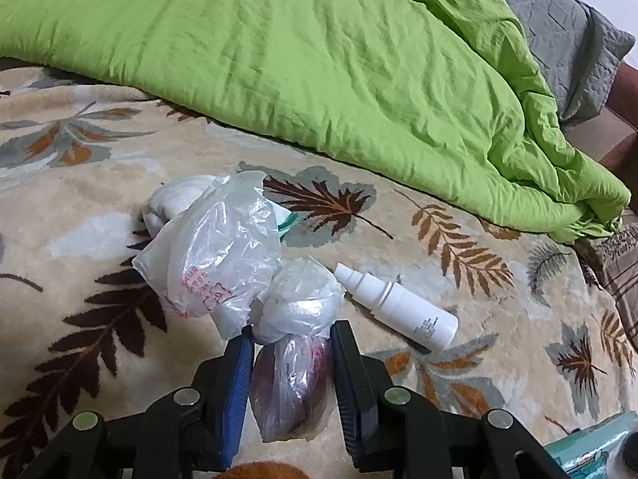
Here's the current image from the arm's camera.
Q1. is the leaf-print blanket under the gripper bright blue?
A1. No, its background is beige, with brown, orange and grey leaves.

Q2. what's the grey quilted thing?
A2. a pillow or cushion

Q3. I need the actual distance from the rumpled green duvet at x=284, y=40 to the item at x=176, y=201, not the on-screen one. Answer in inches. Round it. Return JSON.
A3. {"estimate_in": 12}

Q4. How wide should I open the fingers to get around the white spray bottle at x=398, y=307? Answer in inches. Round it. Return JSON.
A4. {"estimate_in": 1}

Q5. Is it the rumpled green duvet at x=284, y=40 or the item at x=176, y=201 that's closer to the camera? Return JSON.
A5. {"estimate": "item at x=176, y=201"}

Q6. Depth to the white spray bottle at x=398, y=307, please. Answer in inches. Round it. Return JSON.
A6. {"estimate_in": 9}

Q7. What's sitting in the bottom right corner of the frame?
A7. It's part of a teal and white package, mostly cut off by the edge.

